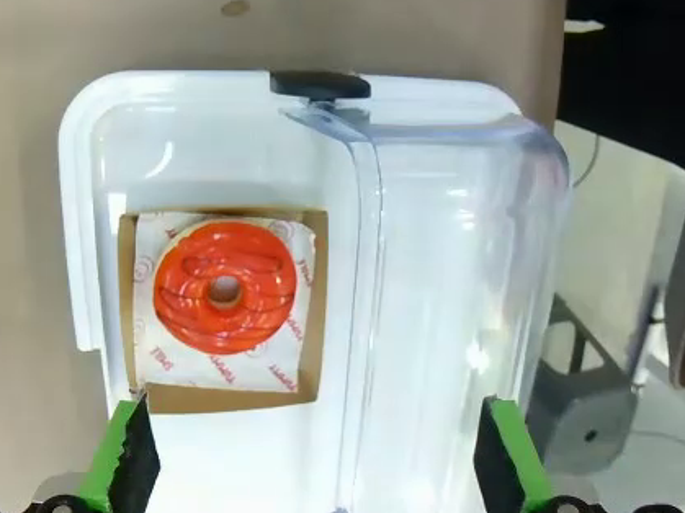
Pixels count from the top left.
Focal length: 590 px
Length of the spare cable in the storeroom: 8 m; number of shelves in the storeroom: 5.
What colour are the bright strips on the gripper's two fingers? The strips on the gripper's fingers are green.
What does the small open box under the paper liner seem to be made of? Brown cardboard
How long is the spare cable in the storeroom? 8 m
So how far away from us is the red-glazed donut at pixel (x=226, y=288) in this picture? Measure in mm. 369 millimeters.
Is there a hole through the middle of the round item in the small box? Yes, there is.
